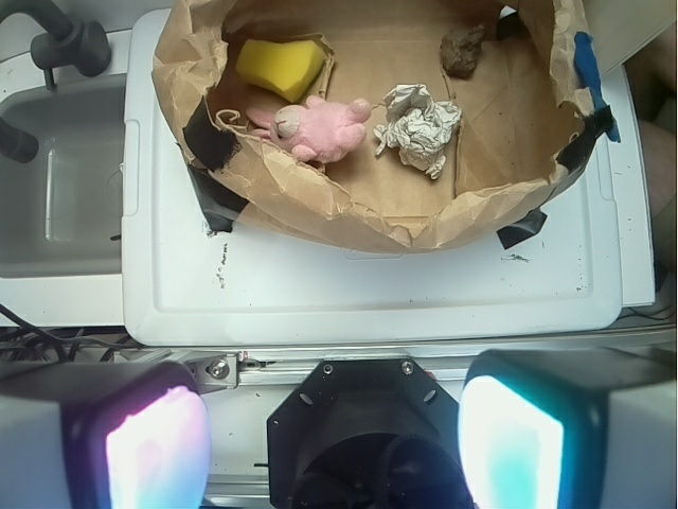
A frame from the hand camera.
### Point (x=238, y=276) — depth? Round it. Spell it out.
twenty-eight centimetres

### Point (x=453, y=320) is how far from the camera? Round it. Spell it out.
twenty-eight centimetres

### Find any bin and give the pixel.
(x=350, y=218)

